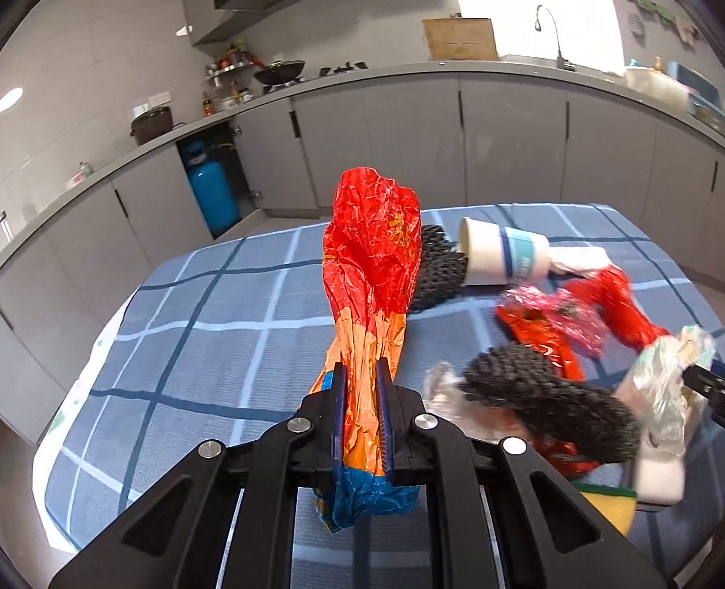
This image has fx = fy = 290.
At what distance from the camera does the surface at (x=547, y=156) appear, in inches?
35.0 in.

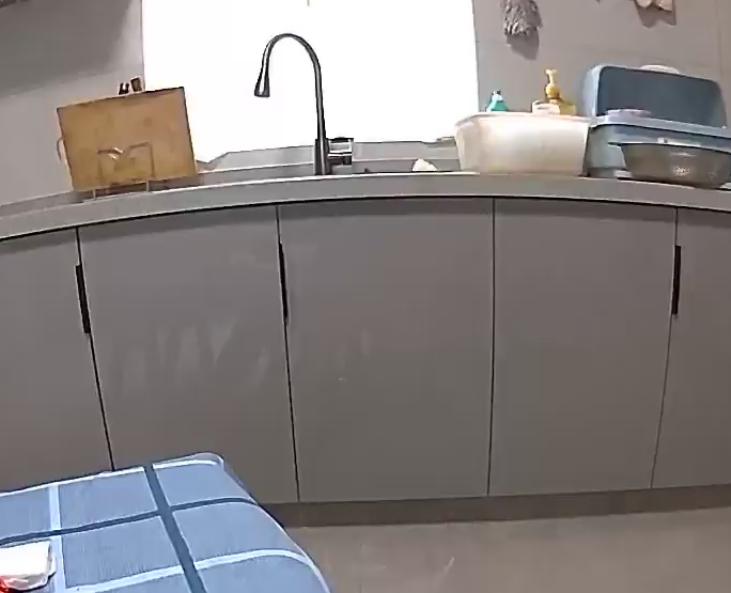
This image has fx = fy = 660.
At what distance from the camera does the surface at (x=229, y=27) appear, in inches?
72.0 in.

